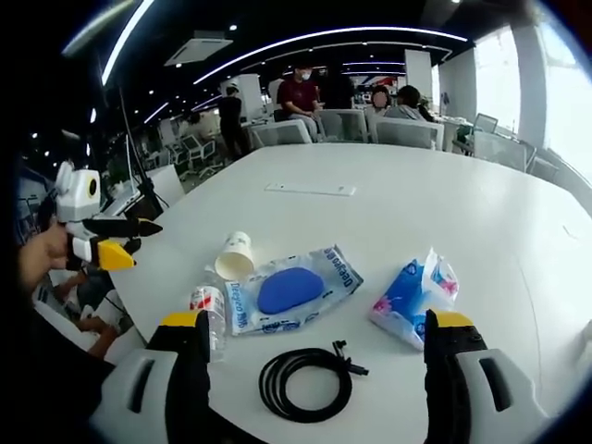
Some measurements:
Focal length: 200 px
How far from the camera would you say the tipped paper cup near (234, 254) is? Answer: The range from the camera to the tipped paper cup near (234, 254) is 34.3 cm.
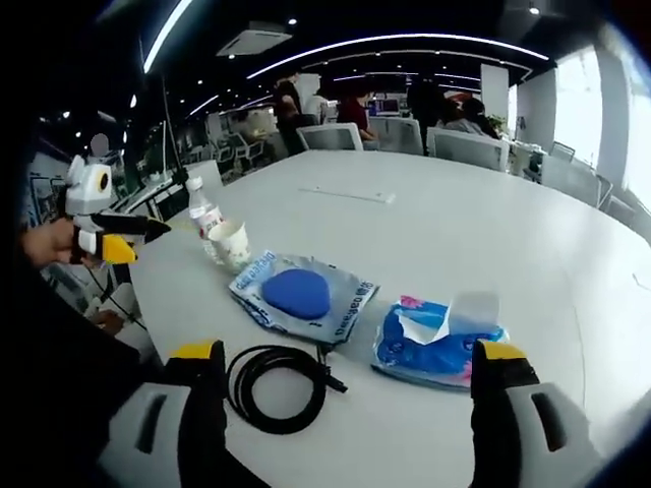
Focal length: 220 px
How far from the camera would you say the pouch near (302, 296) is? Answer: The range from the camera to the pouch near (302, 296) is 30.4 cm.
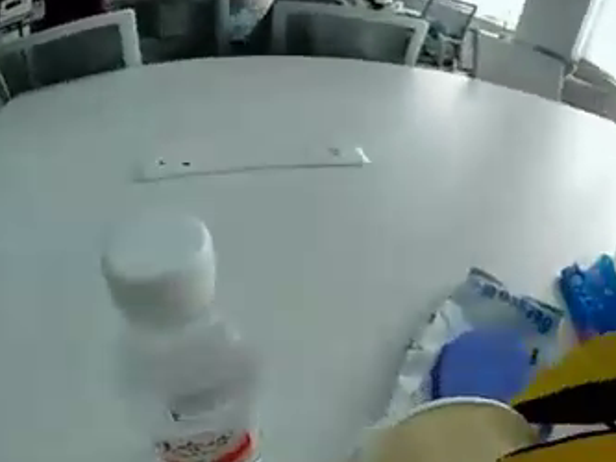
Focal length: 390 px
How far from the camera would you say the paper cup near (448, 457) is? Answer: The range from the camera to the paper cup near (448, 457) is 9.3 cm.
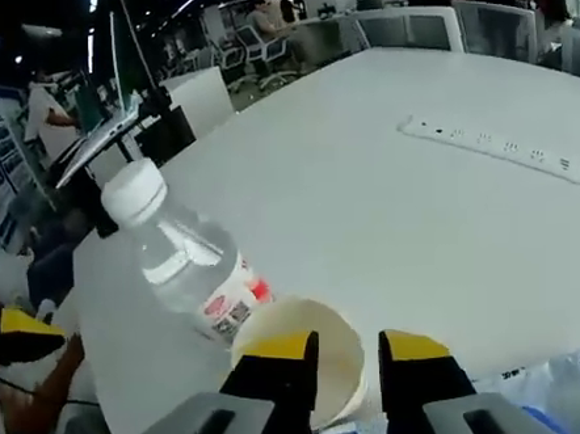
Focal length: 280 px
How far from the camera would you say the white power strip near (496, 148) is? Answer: The range from the camera to the white power strip near (496, 148) is 31.5 cm.
